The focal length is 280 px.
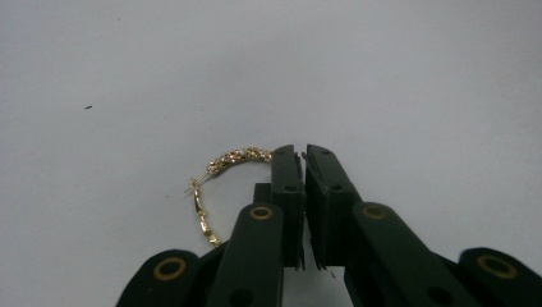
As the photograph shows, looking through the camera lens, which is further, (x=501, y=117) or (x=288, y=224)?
(x=501, y=117)

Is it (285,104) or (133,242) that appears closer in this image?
(133,242)

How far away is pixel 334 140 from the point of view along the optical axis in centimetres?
12.4

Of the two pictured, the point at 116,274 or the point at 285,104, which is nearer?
the point at 116,274

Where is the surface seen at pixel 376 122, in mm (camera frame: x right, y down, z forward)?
(48, -14, 127)

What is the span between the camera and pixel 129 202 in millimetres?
113

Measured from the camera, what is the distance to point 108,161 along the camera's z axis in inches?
4.74

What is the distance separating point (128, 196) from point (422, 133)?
0.427 ft

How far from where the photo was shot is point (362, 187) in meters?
0.115

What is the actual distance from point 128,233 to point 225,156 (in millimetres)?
49

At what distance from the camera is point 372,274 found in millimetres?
58

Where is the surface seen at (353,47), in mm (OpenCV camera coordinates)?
(43, -55, 144)

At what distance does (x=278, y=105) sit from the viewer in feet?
0.429

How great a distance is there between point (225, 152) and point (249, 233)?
0.063 metres

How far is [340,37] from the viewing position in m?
0.147

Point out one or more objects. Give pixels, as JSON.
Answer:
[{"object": "gold hoop earring", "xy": [220, 161]}]

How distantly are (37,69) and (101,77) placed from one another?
34 mm

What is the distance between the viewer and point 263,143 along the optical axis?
12.3 centimetres
